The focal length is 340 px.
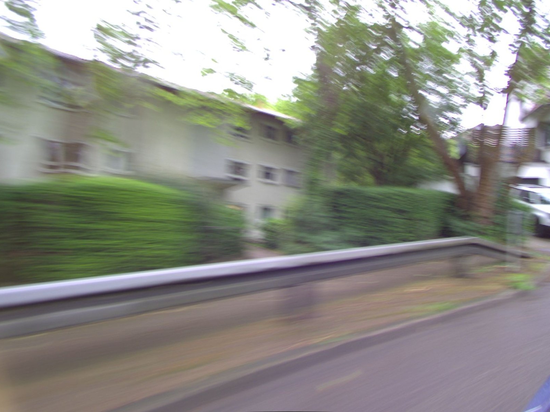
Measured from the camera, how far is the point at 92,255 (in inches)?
165

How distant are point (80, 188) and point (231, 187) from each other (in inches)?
611

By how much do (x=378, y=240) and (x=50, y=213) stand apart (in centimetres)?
721

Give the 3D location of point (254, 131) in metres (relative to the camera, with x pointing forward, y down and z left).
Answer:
(21.88, -4.60, 1.26)

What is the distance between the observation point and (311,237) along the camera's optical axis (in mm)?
7962

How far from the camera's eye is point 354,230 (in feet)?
26.3

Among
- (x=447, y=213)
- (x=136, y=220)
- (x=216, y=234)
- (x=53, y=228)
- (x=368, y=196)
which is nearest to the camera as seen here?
(x=53, y=228)

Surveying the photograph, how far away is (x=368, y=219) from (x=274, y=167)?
15.0m

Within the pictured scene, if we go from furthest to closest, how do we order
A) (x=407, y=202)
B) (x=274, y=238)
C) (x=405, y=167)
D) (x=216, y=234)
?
(x=405, y=167)
(x=274, y=238)
(x=407, y=202)
(x=216, y=234)

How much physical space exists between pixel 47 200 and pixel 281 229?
669 cm

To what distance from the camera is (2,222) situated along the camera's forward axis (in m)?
5.76

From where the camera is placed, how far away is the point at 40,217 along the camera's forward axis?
387 centimetres

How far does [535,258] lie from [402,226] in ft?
10.3

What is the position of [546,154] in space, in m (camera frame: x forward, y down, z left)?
(17.26, -2.59, -14.29)

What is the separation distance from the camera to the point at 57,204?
13.6ft

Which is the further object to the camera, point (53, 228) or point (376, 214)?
point (376, 214)

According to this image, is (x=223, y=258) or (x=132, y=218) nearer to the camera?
(x=132, y=218)

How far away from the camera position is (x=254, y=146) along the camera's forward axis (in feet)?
71.8

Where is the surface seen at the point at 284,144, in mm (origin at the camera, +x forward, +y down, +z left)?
(23328, -4081, -692)

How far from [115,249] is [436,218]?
9.39 meters

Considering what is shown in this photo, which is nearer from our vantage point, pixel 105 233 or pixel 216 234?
pixel 105 233

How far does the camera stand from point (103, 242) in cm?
429

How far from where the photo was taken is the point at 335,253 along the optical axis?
300 inches
